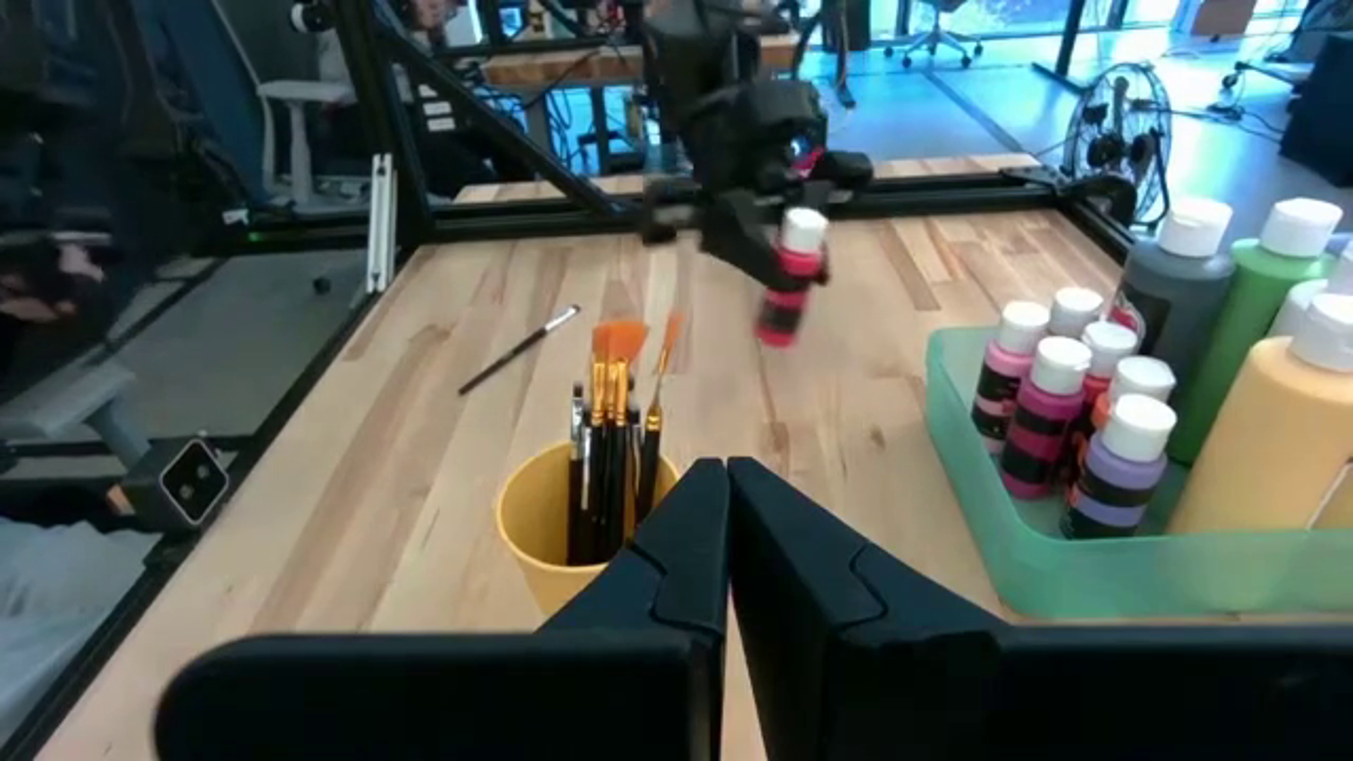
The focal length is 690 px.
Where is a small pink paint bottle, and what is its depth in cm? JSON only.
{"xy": [1049, 400], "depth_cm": 37.2}
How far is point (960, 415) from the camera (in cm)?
39.4
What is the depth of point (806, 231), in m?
0.465
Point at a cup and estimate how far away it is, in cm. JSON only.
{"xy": [533, 497], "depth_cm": 32.1}
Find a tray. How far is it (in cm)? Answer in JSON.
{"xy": [1199, 573], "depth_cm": 31.4}
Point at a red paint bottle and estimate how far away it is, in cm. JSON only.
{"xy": [806, 223], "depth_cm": 46.4}
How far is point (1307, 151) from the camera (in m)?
2.784
